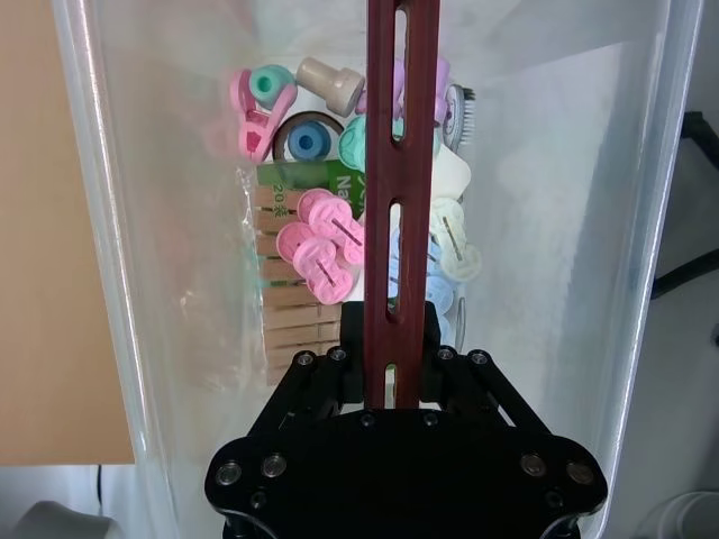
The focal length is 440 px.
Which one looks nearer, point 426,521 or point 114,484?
point 426,521

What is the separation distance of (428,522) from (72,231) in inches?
15.62

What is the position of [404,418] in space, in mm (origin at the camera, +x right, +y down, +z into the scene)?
(13, 42, 124)

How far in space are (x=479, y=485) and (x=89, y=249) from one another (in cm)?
39.3

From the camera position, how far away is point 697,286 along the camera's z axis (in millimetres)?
1059

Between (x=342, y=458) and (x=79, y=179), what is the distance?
36.7 centimetres

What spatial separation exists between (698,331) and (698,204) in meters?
0.339

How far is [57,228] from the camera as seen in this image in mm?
377

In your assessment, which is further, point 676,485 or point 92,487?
point 676,485

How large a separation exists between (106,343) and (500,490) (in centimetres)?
40.9

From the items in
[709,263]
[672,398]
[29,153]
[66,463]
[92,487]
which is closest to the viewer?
[29,153]

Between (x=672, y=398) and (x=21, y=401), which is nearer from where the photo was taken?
(x=21, y=401)

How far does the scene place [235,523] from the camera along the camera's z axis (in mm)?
102

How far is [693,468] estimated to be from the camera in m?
1.274

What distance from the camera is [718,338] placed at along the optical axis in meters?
1.122

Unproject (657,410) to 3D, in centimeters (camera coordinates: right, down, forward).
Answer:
(81.1, 37.9, 117.8)

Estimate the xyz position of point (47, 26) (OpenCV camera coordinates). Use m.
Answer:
(-0.239, -0.188, 0.337)

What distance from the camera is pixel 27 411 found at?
1.362ft

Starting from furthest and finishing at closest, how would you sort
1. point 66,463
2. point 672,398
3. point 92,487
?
point 672,398 > point 92,487 > point 66,463

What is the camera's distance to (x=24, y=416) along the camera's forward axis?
0.416 metres

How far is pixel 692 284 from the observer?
3.459 feet

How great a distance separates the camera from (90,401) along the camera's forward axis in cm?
42.2

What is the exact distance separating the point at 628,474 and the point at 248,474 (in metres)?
1.491
